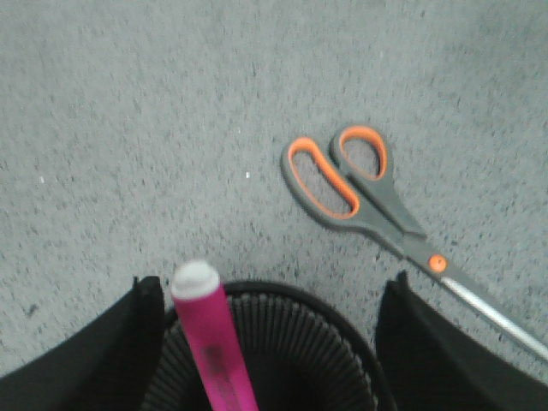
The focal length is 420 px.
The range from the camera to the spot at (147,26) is 35.7 centimeters.
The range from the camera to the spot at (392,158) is 28.8 centimeters.
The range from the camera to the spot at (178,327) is 14.9 centimeters.
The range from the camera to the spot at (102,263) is 24.8 centimeters.
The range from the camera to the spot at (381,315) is 11.1 centimeters.
